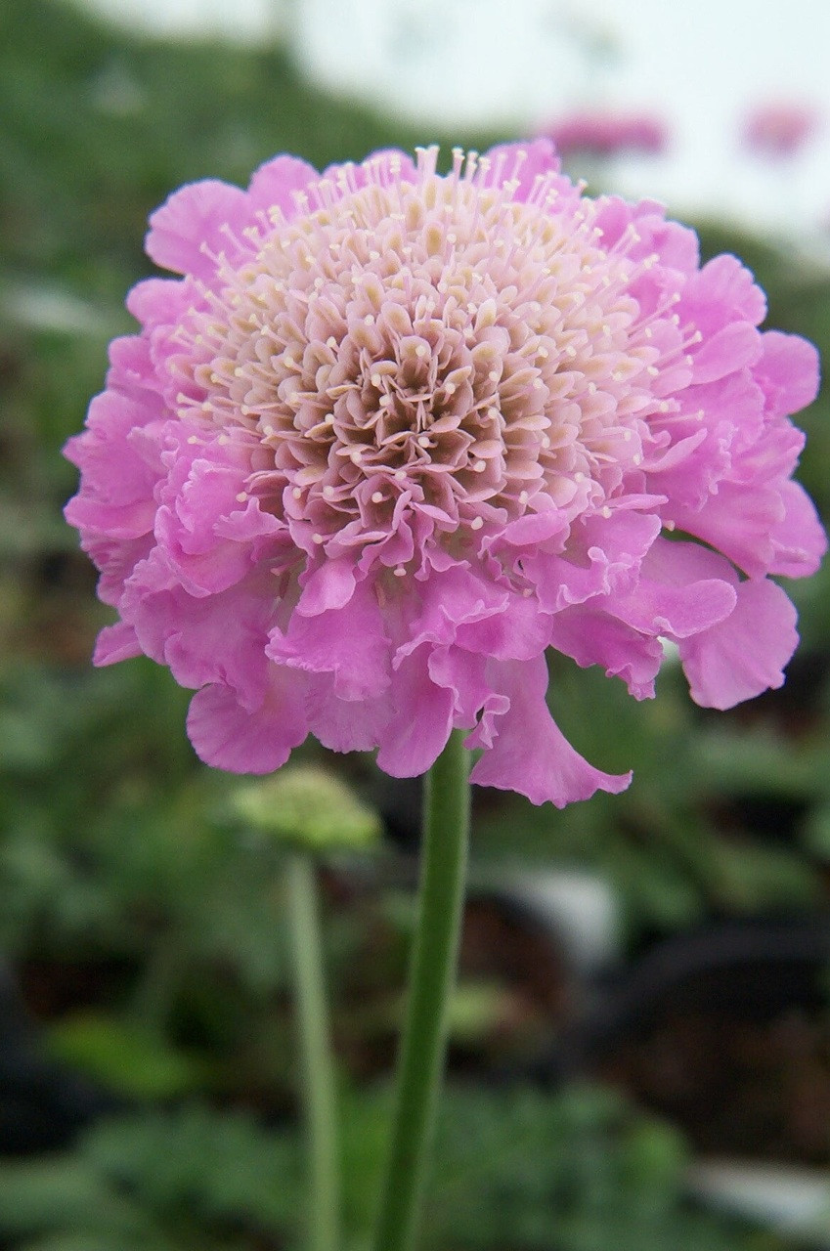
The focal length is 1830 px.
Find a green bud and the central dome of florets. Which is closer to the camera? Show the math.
Green bud: pixel (307, 809), depth ≈ 16.5 cm
Central dome of florets: pixel (426, 356), depth ≈ 11.9 cm
Compare the depths: 11.9 < 16.5
Closer: central dome of florets
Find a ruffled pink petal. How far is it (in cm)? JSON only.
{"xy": [537, 746], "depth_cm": 11.6}
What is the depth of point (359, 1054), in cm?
23.1
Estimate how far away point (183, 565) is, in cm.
11.5
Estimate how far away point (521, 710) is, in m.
0.12
